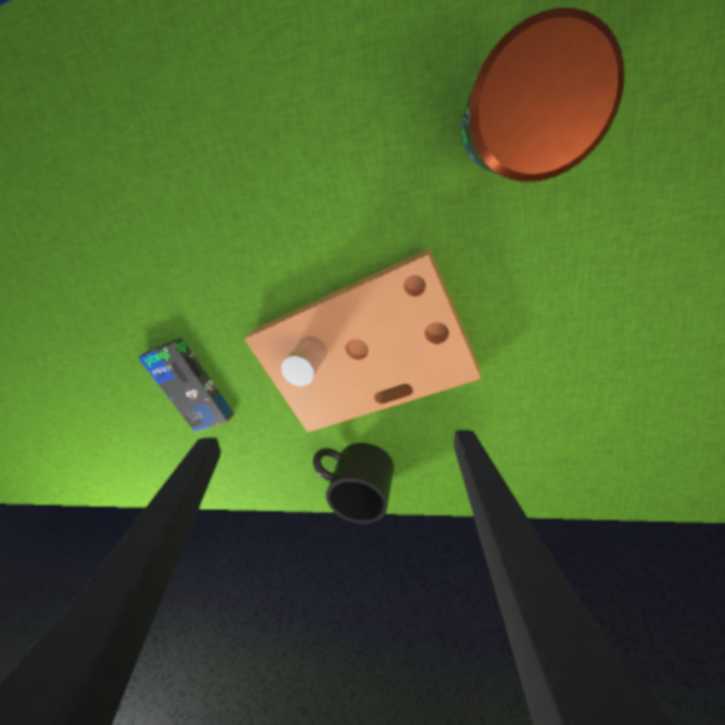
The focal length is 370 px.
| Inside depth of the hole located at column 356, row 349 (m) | 0.010 metres |
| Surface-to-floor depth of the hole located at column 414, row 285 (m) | 0.016 metres |
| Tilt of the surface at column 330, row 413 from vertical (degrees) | 90° |
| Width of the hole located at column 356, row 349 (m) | 0.023 metres |
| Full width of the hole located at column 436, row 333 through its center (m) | 0.022 metres |
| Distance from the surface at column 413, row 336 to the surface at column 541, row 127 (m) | 0.193 metres |
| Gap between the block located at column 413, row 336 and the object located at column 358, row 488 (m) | 0.027 metres |
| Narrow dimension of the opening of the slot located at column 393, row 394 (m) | 0.015 metres |
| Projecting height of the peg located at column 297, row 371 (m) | 0.042 metres |
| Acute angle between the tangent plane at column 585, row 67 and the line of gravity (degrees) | 90° |
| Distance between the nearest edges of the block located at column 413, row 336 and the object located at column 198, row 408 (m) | 0.091 metres |
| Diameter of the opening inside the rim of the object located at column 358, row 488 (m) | 0.062 metres |
